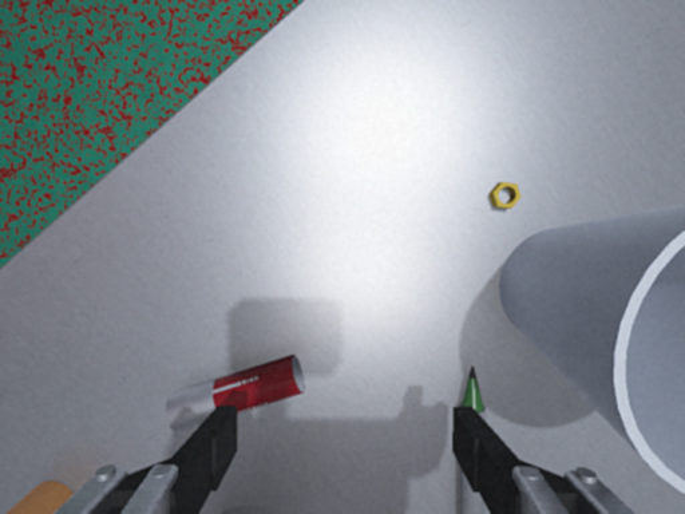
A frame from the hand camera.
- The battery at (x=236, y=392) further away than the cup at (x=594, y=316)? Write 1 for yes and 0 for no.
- 1
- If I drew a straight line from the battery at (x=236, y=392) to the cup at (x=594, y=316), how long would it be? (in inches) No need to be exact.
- My estimate is 6 in.
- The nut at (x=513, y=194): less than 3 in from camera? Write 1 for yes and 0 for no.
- 0
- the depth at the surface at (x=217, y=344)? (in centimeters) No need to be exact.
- Somewhere near 20 cm.
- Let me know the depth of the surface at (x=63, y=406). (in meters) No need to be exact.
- Approximately 0.20 m.
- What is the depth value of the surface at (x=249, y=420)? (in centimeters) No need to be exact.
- Its depth is about 20 cm.
